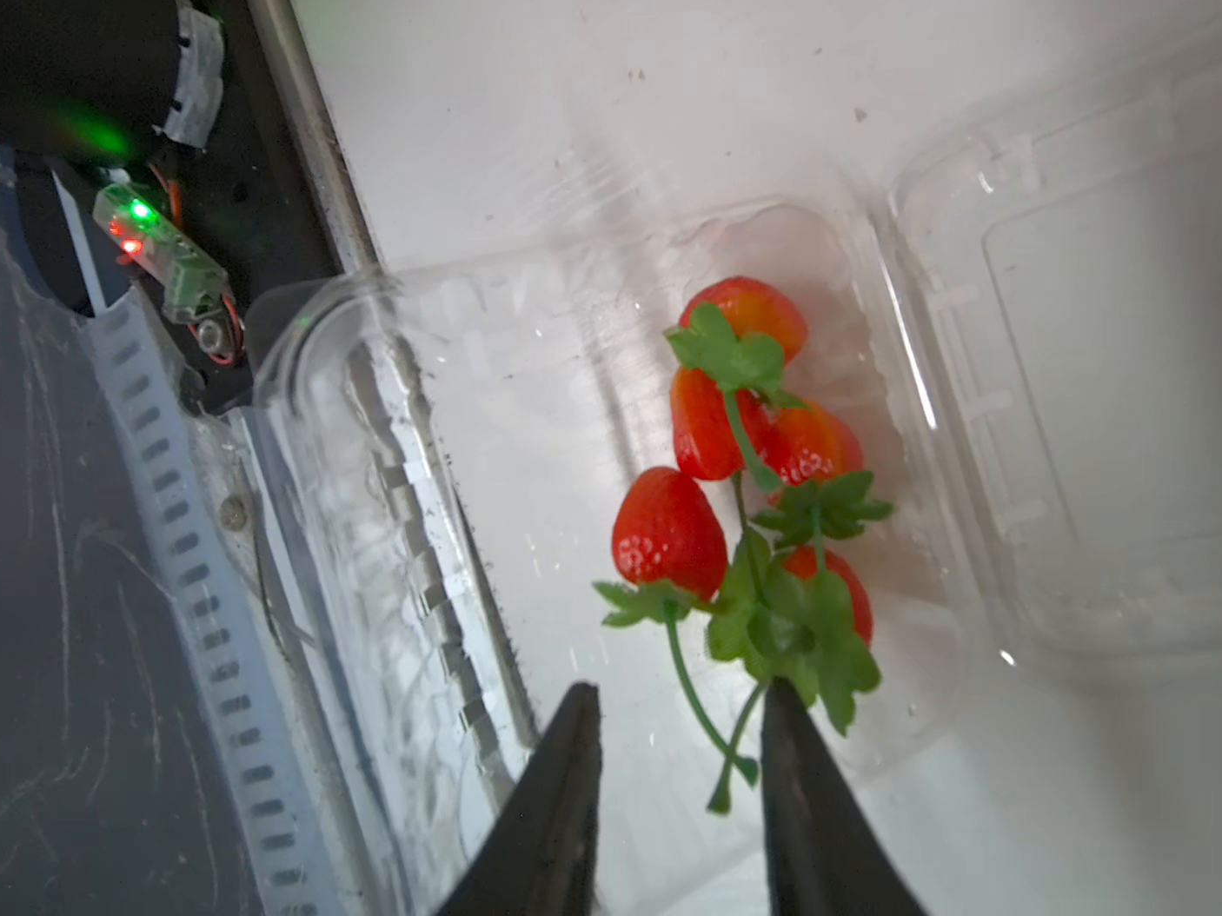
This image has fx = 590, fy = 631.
Measure the width of the strawberry from the image. Report lengths in centimeters.
~2.3 centimeters
So how far away from us is the strawberry in this picture (centimeters)?
~11.1 centimeters
